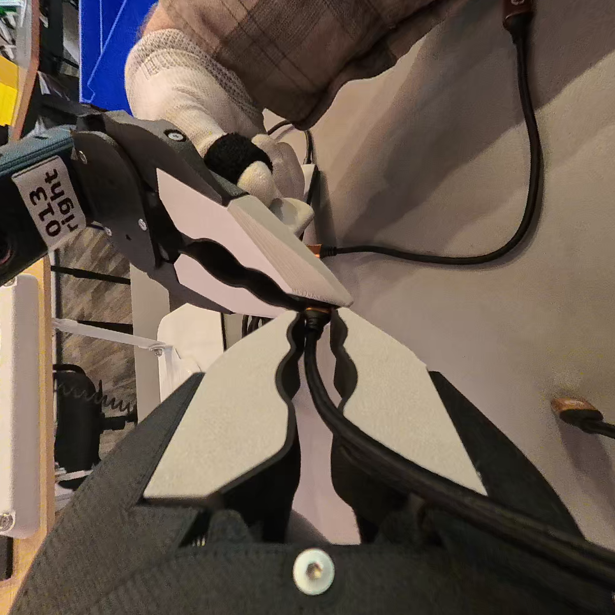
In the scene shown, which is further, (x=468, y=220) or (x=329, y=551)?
(x=468, y=220)

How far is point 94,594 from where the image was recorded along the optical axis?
0.046 metres

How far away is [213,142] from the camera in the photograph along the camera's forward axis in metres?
0.164

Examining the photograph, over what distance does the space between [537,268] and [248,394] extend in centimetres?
17.5

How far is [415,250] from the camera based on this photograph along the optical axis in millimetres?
231

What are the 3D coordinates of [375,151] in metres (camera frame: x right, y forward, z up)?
(0.053, 0.264, 0.116)

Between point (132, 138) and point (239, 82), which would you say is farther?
point (239, 82)

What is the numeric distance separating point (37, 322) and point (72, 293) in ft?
13.911

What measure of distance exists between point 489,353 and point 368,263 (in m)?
0.107

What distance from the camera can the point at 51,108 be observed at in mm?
2048

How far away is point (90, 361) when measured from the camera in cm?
316.6

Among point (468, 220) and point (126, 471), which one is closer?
point (126, 471)

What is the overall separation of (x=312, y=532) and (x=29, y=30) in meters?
2.548

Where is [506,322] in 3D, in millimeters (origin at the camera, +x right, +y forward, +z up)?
(114, 186, -9)

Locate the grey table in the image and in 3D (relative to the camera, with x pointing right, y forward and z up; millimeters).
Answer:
(562, 310), at (133, 169, -3)

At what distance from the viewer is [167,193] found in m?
0.157

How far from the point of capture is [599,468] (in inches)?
5.83

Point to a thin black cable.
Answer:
(535,161)

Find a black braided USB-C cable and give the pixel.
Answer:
(477, 516)

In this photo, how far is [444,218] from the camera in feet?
0.720
